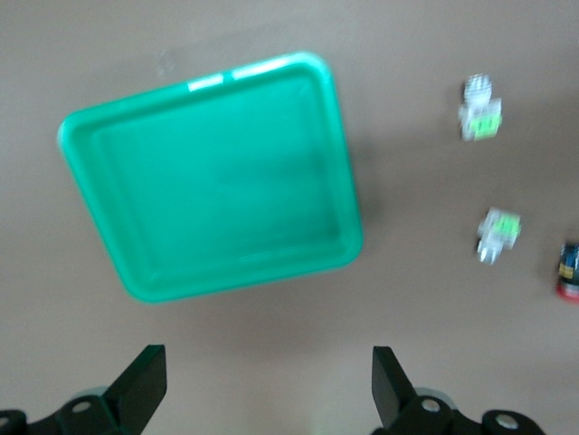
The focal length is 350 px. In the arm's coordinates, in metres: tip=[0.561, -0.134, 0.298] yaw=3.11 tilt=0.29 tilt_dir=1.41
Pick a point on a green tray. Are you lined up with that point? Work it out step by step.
Green tray: at (213, 178)
Spot straight below the gripper: (292, 182)
Error right in the picture ≈ -0.101 m
Error up in the picture ≈ 0.006 m
Picture right, in the arm's axes = (cos(yaw), sin(yaw)) = (cos(3.11), sin(3.11)) = (-1.000, 0.032)
Picture up, in the arm's axes = (-sin(yaw), cos(yaw)) = (-0.032, -1.000)
Move = error right × picture right + error up × picture up = -0.101 × (-1.000, 0.032) + 0.006 × (-0.032, -1.000) = (0.101, -0.009) m
New position = tip + move = (0.561, -0.134) + (0.101, -0.009) = (0.662, -0.143) m
Distance to move = √(0.101² + (-0.009)²) = 0.101 m
Lined up (within 0.02 m)? 0.101 ≥ 0.02, so no
